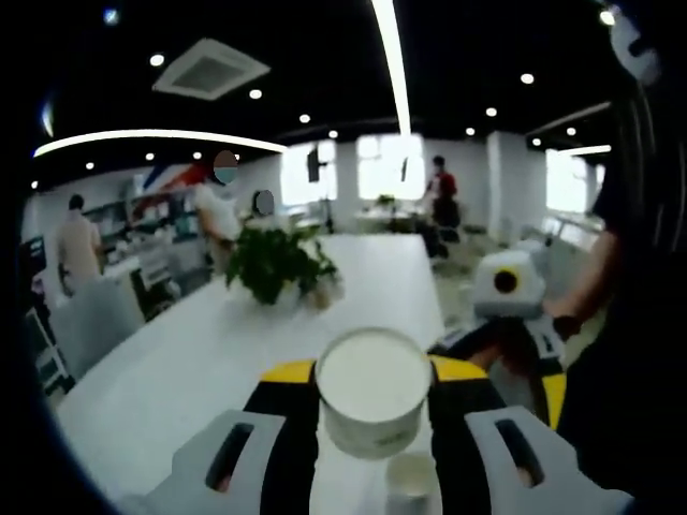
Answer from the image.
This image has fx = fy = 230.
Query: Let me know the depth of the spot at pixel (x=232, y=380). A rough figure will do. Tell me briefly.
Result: Around 0.4 metres.
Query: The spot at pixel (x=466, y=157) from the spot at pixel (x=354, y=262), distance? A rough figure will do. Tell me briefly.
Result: Around 4.7 metres, point to point.
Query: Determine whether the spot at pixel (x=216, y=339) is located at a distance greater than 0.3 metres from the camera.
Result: yes
